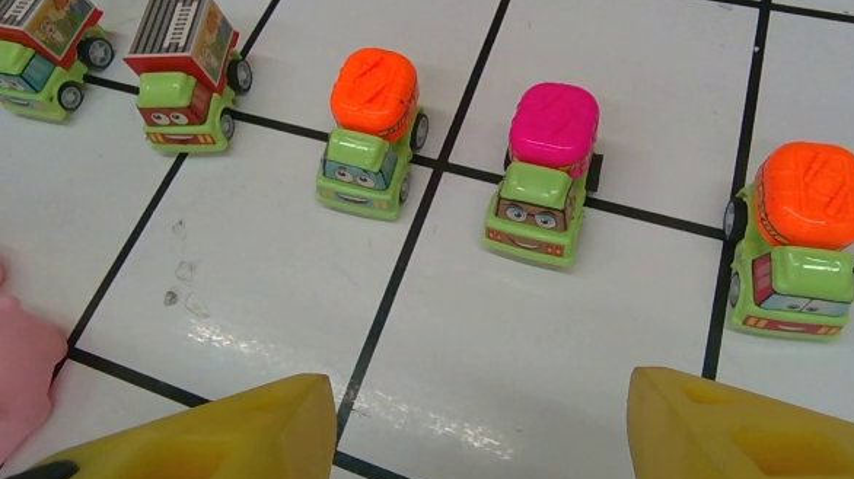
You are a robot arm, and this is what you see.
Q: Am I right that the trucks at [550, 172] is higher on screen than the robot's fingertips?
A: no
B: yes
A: B
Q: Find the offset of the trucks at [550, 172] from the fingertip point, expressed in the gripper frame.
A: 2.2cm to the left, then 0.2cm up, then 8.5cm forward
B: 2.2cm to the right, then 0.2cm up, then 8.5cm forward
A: B
